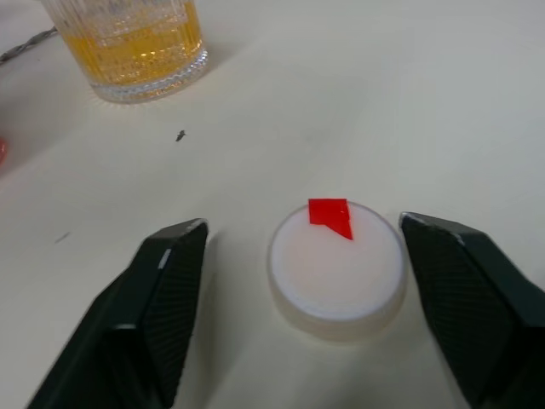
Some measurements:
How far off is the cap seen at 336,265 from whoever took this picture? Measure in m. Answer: 0.091m.
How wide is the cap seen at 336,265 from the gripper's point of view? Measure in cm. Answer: 3.7cm.
